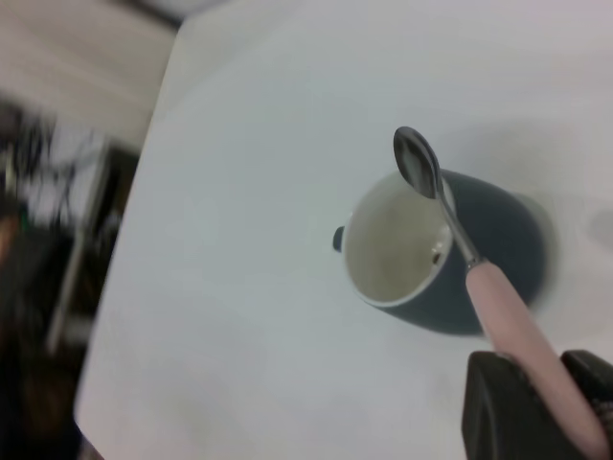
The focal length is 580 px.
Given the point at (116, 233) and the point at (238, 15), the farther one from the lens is the point at (116, 233).
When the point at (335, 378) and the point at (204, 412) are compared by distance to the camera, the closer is the point at (335, 378).
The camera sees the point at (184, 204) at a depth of 708 mm.
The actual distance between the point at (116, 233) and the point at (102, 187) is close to 110 mm.
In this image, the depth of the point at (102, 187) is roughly 1206 mm.
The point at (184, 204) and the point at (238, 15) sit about 236 mm from each other.
